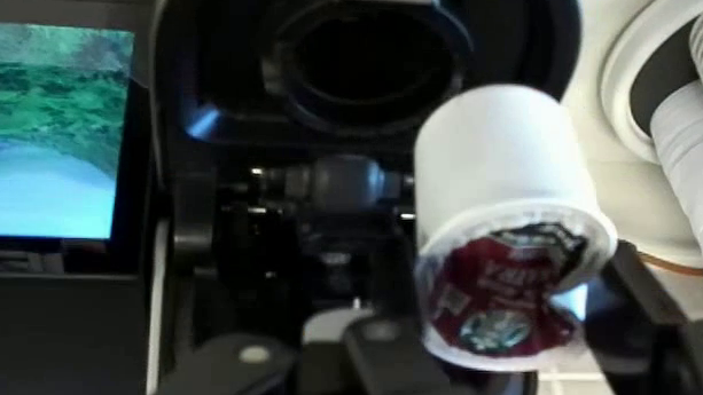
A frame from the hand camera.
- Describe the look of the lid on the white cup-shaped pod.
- The lid is dark red with pale lettering, a dark patch near the top and a round greenish emblem near the bottom.
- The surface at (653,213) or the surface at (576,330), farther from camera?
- the surface at (653,213)
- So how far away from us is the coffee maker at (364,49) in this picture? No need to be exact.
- 240 mm
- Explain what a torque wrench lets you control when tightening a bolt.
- A torque wrench lets you control how much turning force is applied to the bolt.
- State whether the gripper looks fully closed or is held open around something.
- The gripper is partly open, with its fingers around the white pod.
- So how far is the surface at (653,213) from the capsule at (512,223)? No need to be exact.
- 591 mm
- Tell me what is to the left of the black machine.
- A lit screen showing green and pale blue areas is to the left of the black machine.
